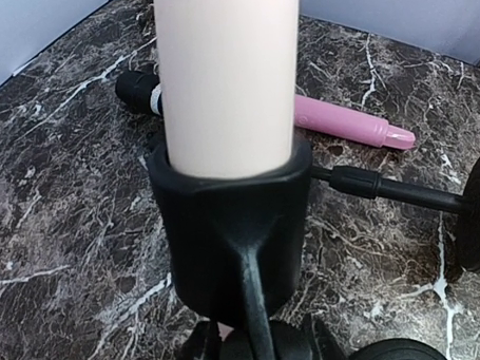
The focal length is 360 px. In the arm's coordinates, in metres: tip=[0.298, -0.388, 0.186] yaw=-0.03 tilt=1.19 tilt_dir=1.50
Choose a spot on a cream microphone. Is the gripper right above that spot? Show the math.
Cream microphone: pixel (225, 27)
Going straight down, the gripper lands at: (261, 336)
Offset right in the picture ≈ -0.012 m
Offset up in the picture ≈ 0.039 m
Picture right, in the arm's axes = (cos(yaw), sin(yaw)) = (cos(-0.03), sin(-0.03)) = (1.000, -0.030)
Picture up, in the arm's axes = (-sin(yaw), cos(yaw)) = (0.030, 1.000)
Move = offset right × picture right + offset up × picture up = -0.012 × (1.000, -0.030) + 0.039 × (0.030, 1.000) = (-0.011, 0.039) m
New position = tip + move = (0.298, -0.388) + (-0.011, 0.039) = (0.287, -0.349) m
Length of the move = √((-0.011)² + 0.039²) = 0.041 m
Lined up (within 0.02 m)? 0.041 ≥ 0.02, so no
